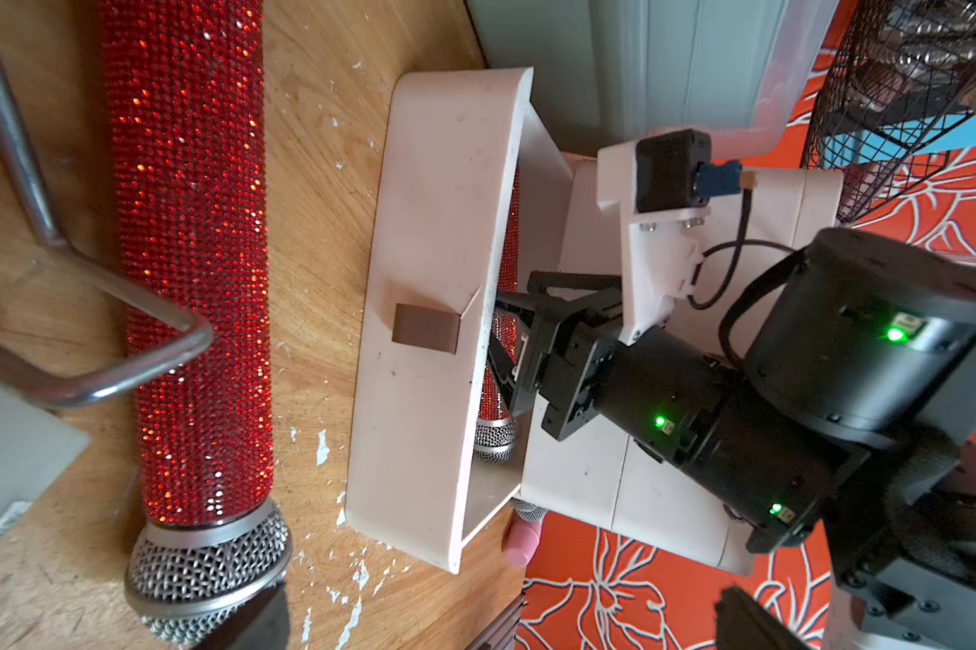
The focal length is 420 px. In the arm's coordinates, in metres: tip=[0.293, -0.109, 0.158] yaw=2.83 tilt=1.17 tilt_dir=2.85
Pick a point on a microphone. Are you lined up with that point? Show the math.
Microphone: at (180, 51)
Going straight down, the gripper lands at: (159, 471)
Gap right in the picture ~ 0.039 m
Gap up in the picture ~ 0.110 m
Picture right, in the arm's axes = (cos(yaw), sin(yaw)) = (cos(2.83), sin(2.83)) = (-0.952, 0.307)
Picture up, in the arm's axes = (-sin(yaw), cos(yaw)) = (-0.307, -0.952)
Move = gap right * picture right + gap up * picture up = 0.039 * (-0.952, 0.307) + 0.110 * (-0.307, -0.952) = (-0.071, -0.093) m
Goal = tip + move = (0.293, -0.109) + (-0.071, -0.093) = (0.222, -0.202) m
Distance to move = sqrt((-0.071)**2 + (-0.093)**2) = 0.117 m
Lined up (within 0.02 m)? 0.117 >= 0.02, so no
